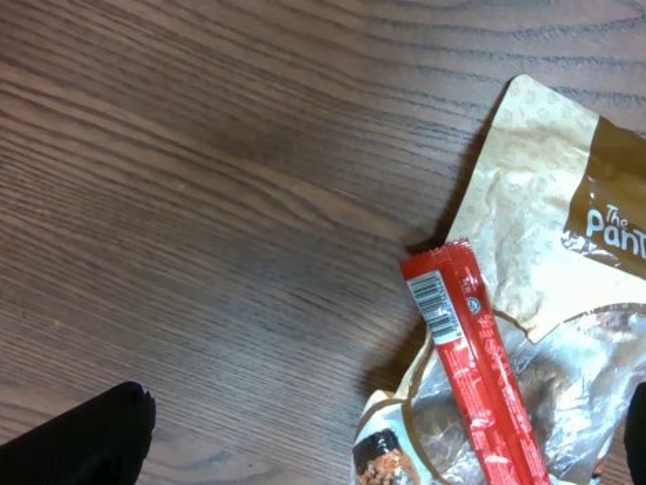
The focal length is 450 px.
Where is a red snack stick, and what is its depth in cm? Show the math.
Position in the image: (442, 274)
Endpoints: (452, 389), (510, 365)
Size in the image = √((510 − 452)² + (389 − 365)²) = 63 px
Physical size ≈ 2.8 cm
Depth = focal length × physical size ÷ size in the image = 450 × 2.8 ÷ 63 = 20.0 cm
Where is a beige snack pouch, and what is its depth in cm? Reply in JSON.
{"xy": [625, 242], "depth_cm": 19.3}
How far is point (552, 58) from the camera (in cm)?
19.4
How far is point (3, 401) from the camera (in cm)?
24.6
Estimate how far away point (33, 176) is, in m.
0.210
